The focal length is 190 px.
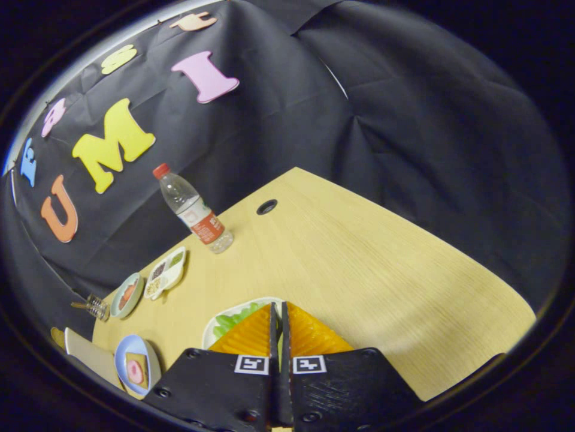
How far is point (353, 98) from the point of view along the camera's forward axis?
2.167 ft

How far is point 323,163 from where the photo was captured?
2.733 feet

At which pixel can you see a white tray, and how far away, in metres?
(210, 333), 0.194 metres

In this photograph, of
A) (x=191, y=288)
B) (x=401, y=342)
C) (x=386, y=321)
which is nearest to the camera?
(x=401, y=342)

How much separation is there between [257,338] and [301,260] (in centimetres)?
19.1

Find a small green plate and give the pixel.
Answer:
(127,295)

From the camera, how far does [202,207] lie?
370 millimetres

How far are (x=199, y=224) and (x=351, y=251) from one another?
0.297m

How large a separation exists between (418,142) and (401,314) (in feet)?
2.246

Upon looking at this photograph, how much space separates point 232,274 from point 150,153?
644 millimetres

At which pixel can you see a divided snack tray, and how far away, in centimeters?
(166, 273), 39.7 centimeters

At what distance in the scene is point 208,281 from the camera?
32.6 centimetres

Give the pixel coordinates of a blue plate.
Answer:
[124, 360]

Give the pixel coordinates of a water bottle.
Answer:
(194, 210)

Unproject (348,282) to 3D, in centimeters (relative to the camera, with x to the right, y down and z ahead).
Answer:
(7.2, 8.9, 20.7)

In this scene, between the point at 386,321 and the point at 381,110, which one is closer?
the point at 386,321

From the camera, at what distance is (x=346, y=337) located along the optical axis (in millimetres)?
148

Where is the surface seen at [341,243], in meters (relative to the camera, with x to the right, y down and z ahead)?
(0.077, 0.045, 0.269)

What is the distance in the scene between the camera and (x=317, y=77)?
63.9cm

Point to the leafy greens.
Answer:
(232, 321)

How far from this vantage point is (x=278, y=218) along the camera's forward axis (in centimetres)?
41.0

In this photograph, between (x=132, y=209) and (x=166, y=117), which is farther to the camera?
(x=132, y=209)

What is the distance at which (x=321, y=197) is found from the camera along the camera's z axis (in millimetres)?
404
